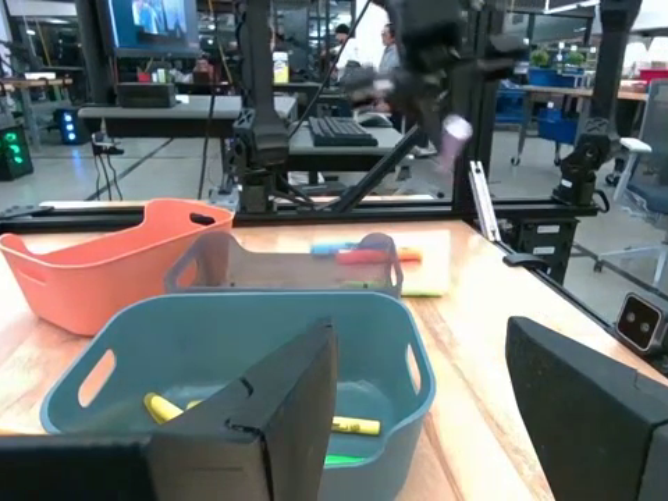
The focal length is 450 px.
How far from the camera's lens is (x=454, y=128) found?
428mm

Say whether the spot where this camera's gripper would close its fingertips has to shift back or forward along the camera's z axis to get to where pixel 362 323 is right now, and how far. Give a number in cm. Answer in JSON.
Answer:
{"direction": "forward", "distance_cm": 24.0}

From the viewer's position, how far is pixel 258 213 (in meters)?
0.762

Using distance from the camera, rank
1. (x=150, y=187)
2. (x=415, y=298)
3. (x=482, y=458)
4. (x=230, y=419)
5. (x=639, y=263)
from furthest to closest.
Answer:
(x=150, y=187)
(x=639, y=263)
(x=415, y=298)
(x=482, y=458)
(x=230, y=419)

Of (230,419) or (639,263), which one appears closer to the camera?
(230,419)

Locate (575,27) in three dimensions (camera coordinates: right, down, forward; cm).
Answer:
(232.6, -215.7, 413.6)

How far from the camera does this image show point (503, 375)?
376 millimetres

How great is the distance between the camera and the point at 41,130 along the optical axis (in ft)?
17.044

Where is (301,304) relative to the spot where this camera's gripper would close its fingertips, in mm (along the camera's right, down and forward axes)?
(-45, 20, 239)

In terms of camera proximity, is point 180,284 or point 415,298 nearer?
point 180,284

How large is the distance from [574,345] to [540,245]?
0.809 meters

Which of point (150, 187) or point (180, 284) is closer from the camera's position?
point (180, 284)

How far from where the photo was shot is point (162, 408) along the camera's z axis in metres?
0.324

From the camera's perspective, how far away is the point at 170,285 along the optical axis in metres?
0.414

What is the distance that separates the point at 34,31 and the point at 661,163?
5.281 metres

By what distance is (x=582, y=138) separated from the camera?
77.0cm

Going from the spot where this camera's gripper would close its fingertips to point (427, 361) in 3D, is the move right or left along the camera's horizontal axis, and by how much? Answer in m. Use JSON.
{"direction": "right", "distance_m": 0.037}

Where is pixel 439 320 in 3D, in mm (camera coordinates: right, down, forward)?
(110, 73, 461)

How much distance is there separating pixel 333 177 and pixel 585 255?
216.4cm

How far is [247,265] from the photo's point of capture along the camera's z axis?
48.6 centimetres

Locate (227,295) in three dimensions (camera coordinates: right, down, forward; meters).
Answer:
(-0.078, 0.034, 0.343)

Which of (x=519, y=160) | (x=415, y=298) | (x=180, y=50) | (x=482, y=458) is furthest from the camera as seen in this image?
(x=519, y=160)

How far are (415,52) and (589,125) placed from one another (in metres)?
0.499

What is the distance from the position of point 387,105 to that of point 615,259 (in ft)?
8.814

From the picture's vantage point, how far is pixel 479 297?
51.1cm

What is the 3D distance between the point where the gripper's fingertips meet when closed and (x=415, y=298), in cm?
40.8

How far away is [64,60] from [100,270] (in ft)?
16.918
